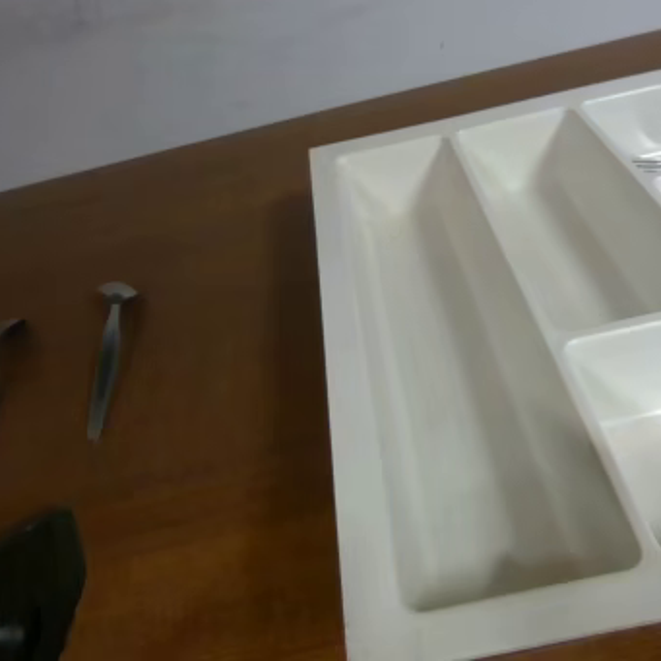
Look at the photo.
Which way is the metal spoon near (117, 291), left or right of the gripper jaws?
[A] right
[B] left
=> [B]
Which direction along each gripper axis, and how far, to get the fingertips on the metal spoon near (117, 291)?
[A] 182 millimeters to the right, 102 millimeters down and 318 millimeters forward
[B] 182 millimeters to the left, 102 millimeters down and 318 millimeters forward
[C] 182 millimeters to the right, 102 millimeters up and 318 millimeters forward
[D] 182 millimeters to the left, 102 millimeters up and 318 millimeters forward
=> [B]
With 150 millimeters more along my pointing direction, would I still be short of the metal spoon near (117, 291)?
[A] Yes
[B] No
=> [A]
